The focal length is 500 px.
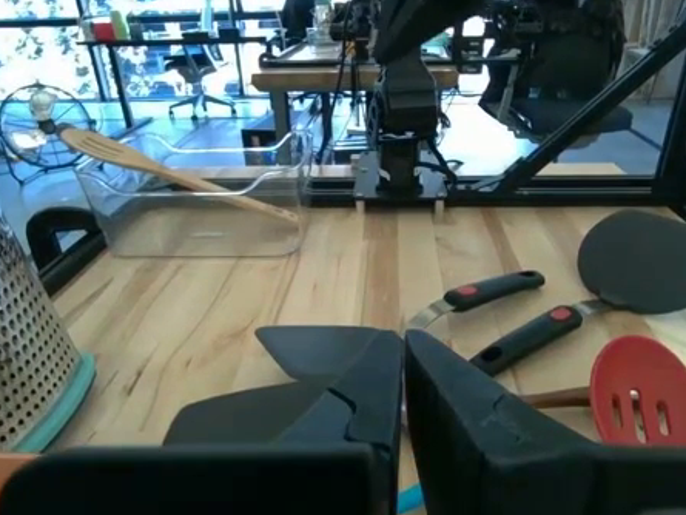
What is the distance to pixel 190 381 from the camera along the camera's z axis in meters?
0.40

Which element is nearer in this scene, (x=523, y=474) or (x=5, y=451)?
(x=523, y=474)

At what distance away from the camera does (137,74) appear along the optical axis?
4.07m

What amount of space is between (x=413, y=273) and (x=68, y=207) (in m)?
0.42

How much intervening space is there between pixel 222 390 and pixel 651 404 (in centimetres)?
30.4

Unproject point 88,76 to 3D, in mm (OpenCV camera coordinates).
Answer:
(-2059, -1466, 4104)

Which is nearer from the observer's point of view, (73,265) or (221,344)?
(221,344)

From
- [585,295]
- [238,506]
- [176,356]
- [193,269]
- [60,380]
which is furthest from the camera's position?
[193,269]

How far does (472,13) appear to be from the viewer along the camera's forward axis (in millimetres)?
322

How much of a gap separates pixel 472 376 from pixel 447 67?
5.971 ft

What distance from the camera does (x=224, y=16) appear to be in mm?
3880

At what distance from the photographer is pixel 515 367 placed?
390 mm

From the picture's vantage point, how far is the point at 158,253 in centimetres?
58.9

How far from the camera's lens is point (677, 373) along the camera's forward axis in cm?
31.8

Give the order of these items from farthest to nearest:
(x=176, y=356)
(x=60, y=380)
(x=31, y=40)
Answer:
(x=31, y=40)
(x=176, y=356)
(x=60, y=380)

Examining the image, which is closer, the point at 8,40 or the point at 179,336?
the point at 179,336

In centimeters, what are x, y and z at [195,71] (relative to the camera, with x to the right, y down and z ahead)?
(-116.0, -145.7, 396.6)

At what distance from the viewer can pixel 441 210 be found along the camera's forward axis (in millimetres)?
663

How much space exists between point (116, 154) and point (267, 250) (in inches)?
7.91

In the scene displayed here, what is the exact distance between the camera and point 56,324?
0.36 metres

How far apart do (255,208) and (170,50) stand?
396.5 centimetres

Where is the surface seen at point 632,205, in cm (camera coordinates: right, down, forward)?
(39.3, -7.0, 66.2)

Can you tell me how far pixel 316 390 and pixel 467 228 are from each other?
363 millimetres
